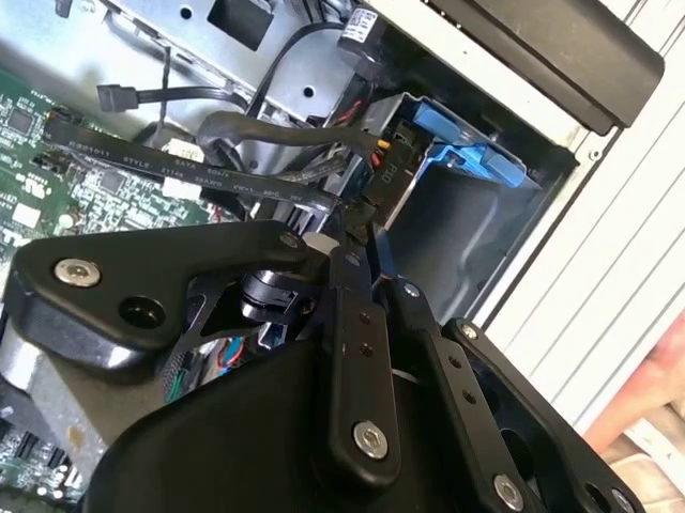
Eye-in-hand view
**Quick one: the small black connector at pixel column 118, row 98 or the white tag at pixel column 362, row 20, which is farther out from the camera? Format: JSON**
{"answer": "small black connector"}

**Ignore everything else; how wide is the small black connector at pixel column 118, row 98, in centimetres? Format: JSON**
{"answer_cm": 1.4}

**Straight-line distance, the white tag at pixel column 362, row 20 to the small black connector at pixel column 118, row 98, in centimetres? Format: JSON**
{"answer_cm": 14.8}

